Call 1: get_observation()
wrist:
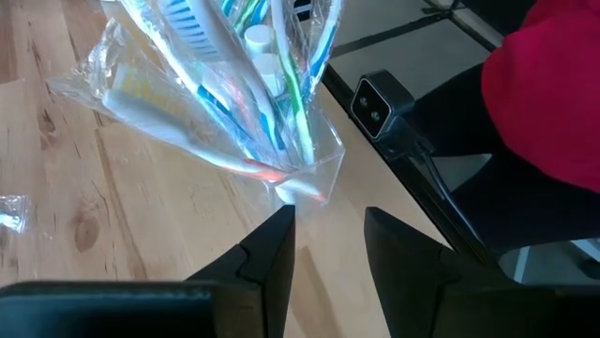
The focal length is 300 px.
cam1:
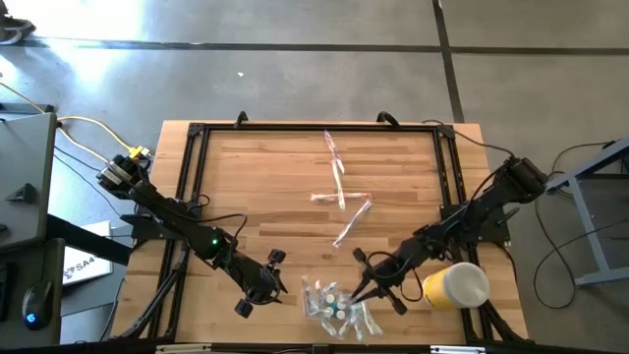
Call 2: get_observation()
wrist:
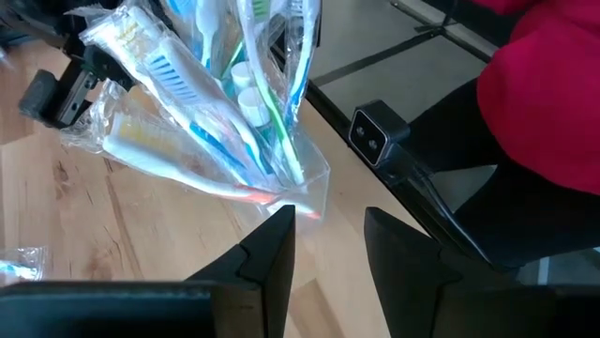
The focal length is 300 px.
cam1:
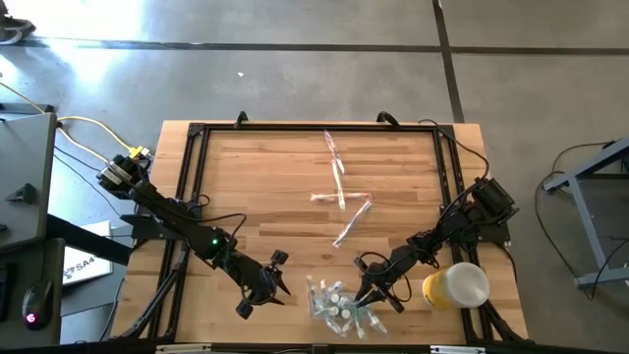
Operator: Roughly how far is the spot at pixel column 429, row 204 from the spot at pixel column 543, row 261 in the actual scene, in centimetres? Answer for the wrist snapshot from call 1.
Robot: about 116.7 centimetres
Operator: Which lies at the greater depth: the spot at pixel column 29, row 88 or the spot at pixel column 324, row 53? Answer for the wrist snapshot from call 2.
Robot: the spot at pixel column 324, row 53
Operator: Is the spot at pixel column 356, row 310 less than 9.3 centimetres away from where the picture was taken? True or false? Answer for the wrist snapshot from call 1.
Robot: false
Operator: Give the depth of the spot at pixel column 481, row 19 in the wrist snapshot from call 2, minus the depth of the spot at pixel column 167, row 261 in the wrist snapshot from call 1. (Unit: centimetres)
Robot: 153.7 centimetres
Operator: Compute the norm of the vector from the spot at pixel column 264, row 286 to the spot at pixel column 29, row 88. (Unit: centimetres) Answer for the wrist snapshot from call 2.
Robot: about 24.8 centimetres
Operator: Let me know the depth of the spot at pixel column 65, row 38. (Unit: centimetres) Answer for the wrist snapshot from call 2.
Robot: about 22.3 centimetres
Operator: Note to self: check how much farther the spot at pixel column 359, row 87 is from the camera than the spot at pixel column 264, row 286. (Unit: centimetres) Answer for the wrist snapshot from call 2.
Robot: about 156.7 centimetres
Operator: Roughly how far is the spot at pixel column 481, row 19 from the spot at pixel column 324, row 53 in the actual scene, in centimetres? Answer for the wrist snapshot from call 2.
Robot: about 93.9 centimetres
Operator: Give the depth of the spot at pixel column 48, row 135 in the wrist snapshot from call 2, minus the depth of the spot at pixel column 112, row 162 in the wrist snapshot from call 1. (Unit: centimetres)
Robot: 6.3 centimetres
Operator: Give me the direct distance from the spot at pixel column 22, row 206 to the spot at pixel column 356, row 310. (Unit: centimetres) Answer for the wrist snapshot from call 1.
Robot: about 27.8 centimetres
